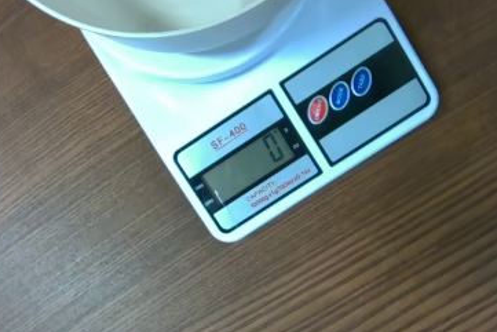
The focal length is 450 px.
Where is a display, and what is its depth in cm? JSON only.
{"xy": [265, 154], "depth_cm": 25.5}
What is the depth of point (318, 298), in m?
0.28
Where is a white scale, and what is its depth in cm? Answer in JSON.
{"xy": [265, 112], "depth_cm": 25.2}
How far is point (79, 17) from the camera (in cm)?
19.3
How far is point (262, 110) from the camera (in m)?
0.25
